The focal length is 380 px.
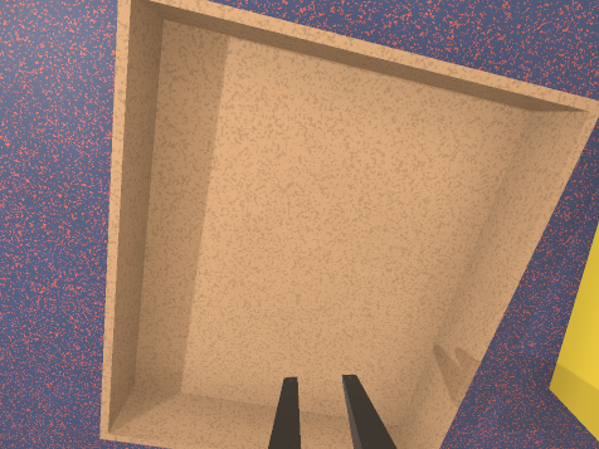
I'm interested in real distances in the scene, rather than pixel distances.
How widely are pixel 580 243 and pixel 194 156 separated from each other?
268 mm

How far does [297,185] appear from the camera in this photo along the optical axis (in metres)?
0.24

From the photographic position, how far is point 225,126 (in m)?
0.23

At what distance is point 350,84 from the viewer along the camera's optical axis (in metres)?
0.23

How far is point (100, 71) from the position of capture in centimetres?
22.2

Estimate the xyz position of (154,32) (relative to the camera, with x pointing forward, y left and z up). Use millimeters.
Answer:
(202, 76, 99)

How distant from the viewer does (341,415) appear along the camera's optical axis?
11.76 inches

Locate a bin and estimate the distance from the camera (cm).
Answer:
(311, 228), 25.1 cm

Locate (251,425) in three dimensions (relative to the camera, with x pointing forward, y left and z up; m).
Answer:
(0.270, 0.037, -0.151)

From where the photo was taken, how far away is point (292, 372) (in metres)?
0.28

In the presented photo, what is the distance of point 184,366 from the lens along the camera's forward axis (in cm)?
27.9

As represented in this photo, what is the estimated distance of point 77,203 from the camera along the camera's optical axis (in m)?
0.24
